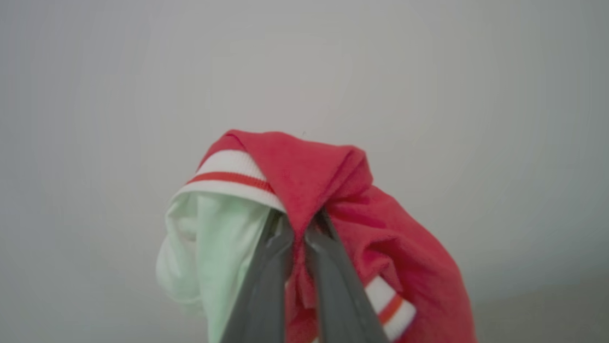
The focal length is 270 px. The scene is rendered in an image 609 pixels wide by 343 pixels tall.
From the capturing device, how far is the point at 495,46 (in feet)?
1.30

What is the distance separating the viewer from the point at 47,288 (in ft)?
1.61

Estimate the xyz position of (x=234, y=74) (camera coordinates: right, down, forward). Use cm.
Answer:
(-10.8, -14.9, 40.8)

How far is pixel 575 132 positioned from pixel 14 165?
957 millimetres

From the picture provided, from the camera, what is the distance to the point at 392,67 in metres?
0.41

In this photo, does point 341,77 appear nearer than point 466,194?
Yes

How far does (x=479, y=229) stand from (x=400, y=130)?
254 mm

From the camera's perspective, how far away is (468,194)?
1.591 feet

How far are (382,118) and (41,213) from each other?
61.8 centimetres

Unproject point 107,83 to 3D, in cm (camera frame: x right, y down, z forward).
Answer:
(-31.4, -14.0, 41.0)

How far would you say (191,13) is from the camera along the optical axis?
0.38 metres

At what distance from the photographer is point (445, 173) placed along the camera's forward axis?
1.539ft

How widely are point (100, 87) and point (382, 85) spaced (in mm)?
450

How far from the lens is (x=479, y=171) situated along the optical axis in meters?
0.47

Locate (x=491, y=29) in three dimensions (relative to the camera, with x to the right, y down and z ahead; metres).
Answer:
(0.280, -0.211, 0.388)

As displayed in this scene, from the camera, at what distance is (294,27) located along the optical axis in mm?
386

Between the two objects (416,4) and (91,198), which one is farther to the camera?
(91,198)

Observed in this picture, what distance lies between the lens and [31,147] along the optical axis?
42.4cm

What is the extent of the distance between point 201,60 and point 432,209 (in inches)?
18.31

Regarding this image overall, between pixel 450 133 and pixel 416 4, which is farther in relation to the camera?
pixel 450 133

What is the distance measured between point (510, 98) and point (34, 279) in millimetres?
901
